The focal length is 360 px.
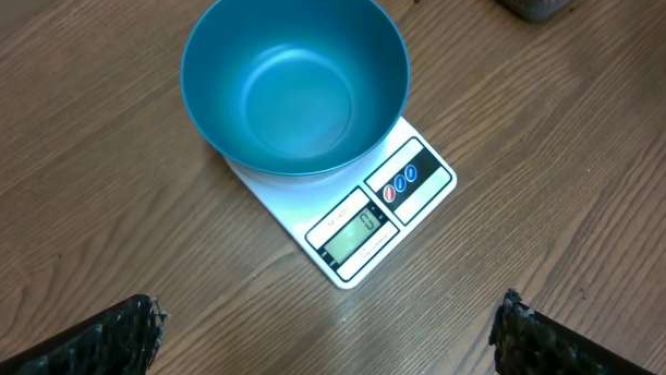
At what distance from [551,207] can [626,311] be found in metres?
0.110

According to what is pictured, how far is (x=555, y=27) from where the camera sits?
404 millimetres

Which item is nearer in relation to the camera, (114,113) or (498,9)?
(114,113)

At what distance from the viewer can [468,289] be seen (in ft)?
1.047

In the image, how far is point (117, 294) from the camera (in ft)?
0.994

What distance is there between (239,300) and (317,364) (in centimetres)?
8.6

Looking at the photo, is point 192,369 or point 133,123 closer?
point 192,369

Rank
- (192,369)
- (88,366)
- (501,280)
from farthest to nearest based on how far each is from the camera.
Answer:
(501,280) > (192,369) > (88,366)

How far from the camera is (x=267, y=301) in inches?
12.12

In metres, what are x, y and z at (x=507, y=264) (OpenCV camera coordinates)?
(0.161, 0.071, 0.327)

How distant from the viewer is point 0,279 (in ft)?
0.990

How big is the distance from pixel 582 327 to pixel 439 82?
269 millimetres

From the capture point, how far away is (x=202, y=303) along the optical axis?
11.99 inches

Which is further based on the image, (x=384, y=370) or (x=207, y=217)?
(x=207, y=217)

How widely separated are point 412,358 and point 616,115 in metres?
0.331

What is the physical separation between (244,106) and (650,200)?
404 millimetres

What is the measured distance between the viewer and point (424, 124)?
36.2cm

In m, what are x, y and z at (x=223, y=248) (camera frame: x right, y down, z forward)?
(-0.099, 0.055, 0.319)

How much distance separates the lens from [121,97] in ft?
1.166

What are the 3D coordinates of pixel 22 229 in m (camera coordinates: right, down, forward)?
(-0.281, 0.038, 0.314)

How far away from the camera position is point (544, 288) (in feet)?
1.059

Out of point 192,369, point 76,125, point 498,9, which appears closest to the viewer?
point 192,369

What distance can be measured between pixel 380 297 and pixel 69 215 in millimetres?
294
